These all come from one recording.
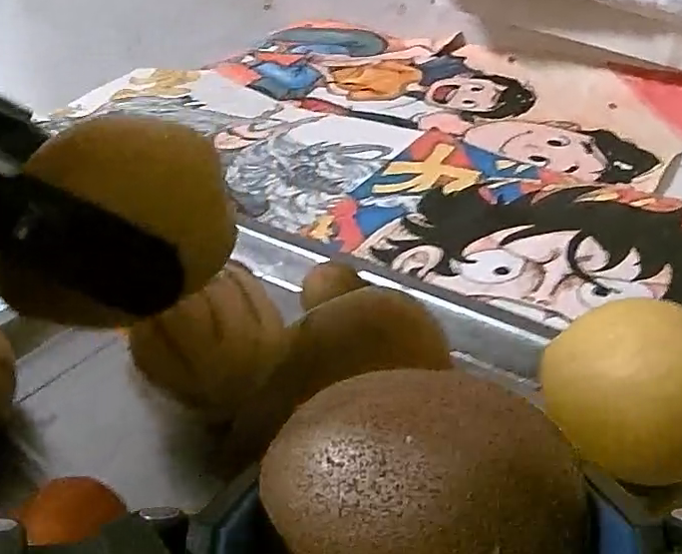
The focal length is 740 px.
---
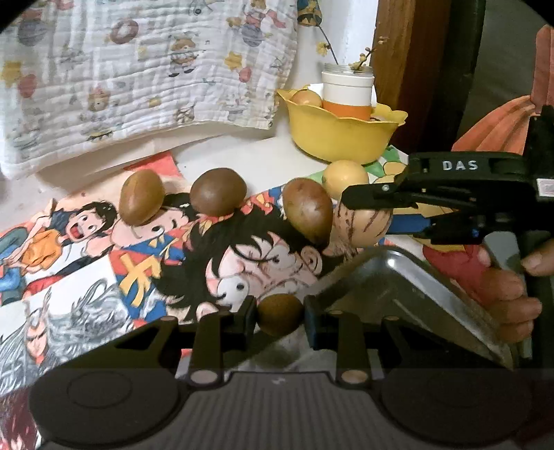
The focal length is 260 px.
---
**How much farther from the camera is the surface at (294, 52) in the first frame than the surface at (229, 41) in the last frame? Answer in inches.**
12.2

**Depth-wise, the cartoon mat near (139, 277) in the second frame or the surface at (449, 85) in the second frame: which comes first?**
cartoon mat near (139, 277) in the second frame

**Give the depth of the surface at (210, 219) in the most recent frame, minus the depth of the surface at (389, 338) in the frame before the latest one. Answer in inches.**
2.9

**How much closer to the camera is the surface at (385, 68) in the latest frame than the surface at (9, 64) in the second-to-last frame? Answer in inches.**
25.3

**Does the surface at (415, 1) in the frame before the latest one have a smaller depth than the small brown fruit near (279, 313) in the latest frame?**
no

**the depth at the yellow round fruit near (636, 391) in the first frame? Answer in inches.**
7.5

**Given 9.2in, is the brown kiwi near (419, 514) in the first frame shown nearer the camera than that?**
yes

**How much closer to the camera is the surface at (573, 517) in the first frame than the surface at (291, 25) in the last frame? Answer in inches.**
7.1

